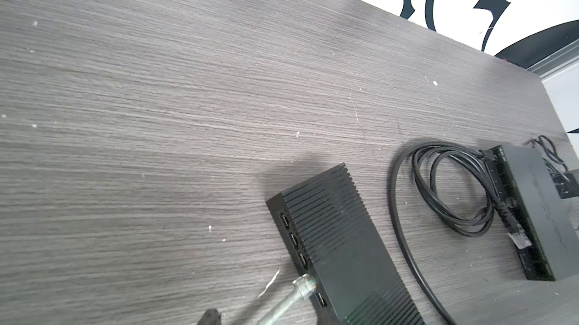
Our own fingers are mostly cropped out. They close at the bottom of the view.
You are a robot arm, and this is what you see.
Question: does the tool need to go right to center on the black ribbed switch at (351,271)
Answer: yep

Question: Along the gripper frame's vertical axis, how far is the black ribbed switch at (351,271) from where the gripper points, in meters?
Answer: down: 0.035 m

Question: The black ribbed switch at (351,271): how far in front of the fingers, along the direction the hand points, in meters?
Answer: 0.061 m

